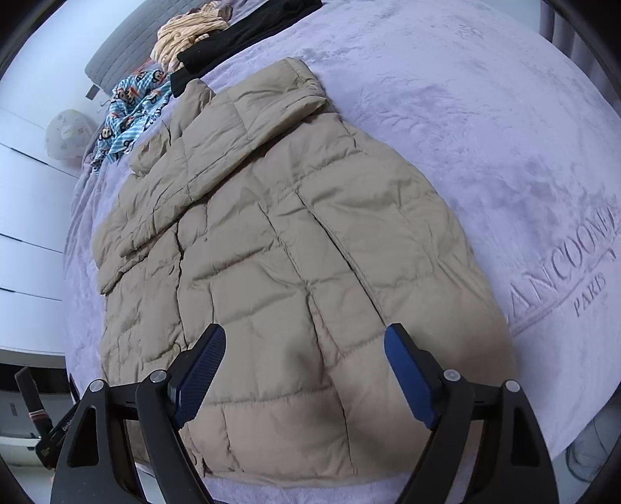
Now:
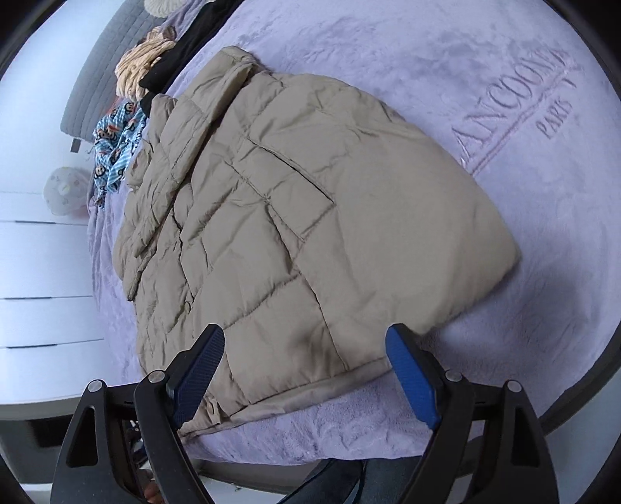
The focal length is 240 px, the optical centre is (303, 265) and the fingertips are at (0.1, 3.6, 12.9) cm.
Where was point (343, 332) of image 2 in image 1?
[363, 448]
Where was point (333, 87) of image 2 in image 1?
[420, 187]
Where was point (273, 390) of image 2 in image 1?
[277, 473]
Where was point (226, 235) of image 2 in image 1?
[247, 303]
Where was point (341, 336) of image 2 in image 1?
[360, 450]
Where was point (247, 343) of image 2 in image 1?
[256, 428]
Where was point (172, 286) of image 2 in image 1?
[163, 321]
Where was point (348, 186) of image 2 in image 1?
[408, 319]
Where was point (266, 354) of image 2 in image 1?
[278, 446]
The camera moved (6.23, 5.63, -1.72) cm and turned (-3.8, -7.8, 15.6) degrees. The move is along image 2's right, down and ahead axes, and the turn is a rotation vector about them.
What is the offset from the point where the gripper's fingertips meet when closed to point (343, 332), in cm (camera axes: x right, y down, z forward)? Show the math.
Match in image 1: (363, 448)
Lens distortion: too large to triangulate
Depth ≈ 13.5 cm
Right of the camera = (x − centre x) × depth / focal length = (343 − 303) × 13.5 / 240 = 2.2 cm
Down from the camera = (y − centre y) × depth / focal length = (332 − 265) × 13.5 / 240 = 3.8 cm
Offset = (right, down, depth) − fingertips = (2.2, 3.8, 13.5) − (0.1, 3.6, 12.9) = (2.1, 0.2, 0.6) cm
Would closing now pinch that exact spot? maybe
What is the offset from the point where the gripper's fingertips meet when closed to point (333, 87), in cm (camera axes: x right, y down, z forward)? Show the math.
Match in image 1: (420, 187)
Lens distortion: large, but it mostly cancels out here
With the camera's turn undone = (420, 187) rotated by (3.8, 7.8, -15.6) degrees = (436, 126)
Disparity in x = 436 − 333 = 103 px
Pixels from centre = 436 − 303 = 133 px
Depth = (focal length × move right − pixels from centre × move ahead) / disparity = (240 × 6.23 − 133 × (-1.72)) / 103 = (1495.2 − (-228.76)) / 103 = 1723.96 / 103 = 16.7 cm
Right of the camera ≈ 2.7 cm
Down from the camera ≈ -15.6 cm
Offset = (right, down, depth) − fingertips = (2.7, -15.6, 16.7) − (0.1, 3.6, 12.9) = (2.6, -19.2, 3.8) cm
Would closing now pinch that exact spot? no
